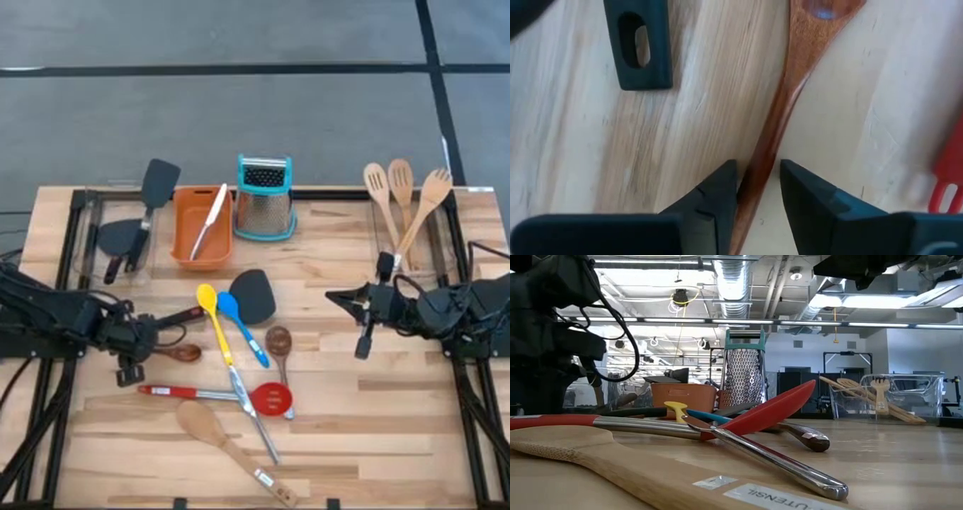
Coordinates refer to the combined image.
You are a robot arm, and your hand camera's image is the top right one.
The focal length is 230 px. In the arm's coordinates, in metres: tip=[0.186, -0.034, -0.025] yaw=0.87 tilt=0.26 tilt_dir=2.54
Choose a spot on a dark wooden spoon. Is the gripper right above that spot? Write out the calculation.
Dark wooden spoon: at (782, 106)
Going straight down, the gripper lands at: (758, 169)
Error right in the image ~ 0.009 m
Error up in the image ~ 0.030 m
Image right, in the arm's axes = (cos(yaw), sin(yaw)) = (cos(0.87), sin(0.87)) = (0.645, 0.764)
Image up, in the arm's axes = (-sin(yaw), cos(yaw)) = (-0.764, 0.645)
Move = error right * image right + error up * image up = 0.009 * (0.645, 0.764) + 0.030 * (-0.764, 0.645) = (-0.017, 0.026) m
Goal = tip + move = (0.186, -0.034) + (-0.017, 0.026) = (0.169, -0.008) m
Distance to move = sqrt((-0.017)**2 + 0.026**2) = 0.031 m
Lined up (within 0.02 m)? 0.031 >= 0.02, so no
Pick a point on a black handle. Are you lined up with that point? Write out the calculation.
Black handle: at (641, 42)
Going straight down, the gripper lands at: (758, 169)
Error right in the image ~ -0.048 m
Error up in the image ~ 0.055 m
Image right, in the arm's axes = (cos(yaw), sin(yaw)) = (cos(0.87), sin(0.87)) = (0.645, 0.764)
Image up, in the arm's axes = (-sin(yaw), cos(yaw)) = (-0.764, 0.645)
Move = error right * image right + error up * image up = -0.048 * (0.645, 0.764) + 0.055 * (-0.764, 0.645) = (-0.073, -0.001) m
Goal = tip + move = (0.186, -0.034) + (-0.073, -0.001) = (0.113, -0.035) m
Distance to move = sqrt((-0.073)**2 + (-0.001)**2) = 0.073 m
Lined up (within 0.02 m)? 0.073 >= 0.02, so no
